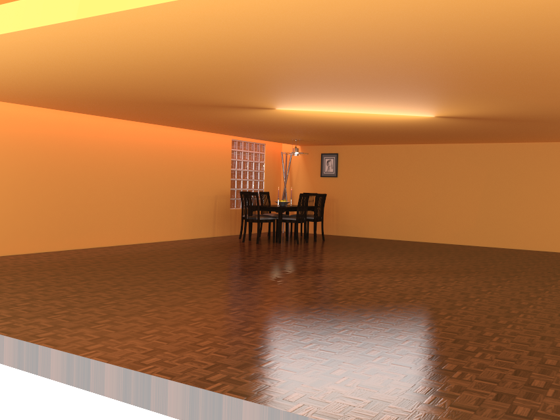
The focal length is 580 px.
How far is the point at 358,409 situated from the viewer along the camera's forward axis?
2369 mm

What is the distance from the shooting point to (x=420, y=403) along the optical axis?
2.46 metres

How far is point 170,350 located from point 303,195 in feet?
20.5

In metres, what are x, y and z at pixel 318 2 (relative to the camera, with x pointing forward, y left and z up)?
(2.57, -0.17, 0.92)

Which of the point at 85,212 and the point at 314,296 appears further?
the point at 85,212

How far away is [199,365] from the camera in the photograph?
2.89m

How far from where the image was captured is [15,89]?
534 centimetres

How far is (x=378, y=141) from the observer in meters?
9.84

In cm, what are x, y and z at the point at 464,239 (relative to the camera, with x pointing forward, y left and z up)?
(983, -311, -50)

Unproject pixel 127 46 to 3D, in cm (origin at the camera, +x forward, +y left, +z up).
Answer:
(352, 92, 99)

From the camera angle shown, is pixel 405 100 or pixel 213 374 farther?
pixel 405 100

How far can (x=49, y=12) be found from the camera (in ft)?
10.1

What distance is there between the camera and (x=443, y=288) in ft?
17.6

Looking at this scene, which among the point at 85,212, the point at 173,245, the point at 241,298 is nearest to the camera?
the point at 241,298

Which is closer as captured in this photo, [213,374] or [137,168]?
[213,374]

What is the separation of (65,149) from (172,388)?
551cm

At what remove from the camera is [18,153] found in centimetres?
689

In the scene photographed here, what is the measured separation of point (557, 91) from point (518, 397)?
2.93 m

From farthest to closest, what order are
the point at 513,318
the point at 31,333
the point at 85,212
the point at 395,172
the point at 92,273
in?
1. the point at 395,172
2. the point at 85,212
3. the point at 92,273
4. the point at 513,318
5. the point at 31,333

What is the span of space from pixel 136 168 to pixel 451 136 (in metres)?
4.65

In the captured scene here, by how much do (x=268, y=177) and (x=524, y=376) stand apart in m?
8.77

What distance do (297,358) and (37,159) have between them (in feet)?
17.2

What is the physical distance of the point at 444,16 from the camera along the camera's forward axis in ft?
8.91
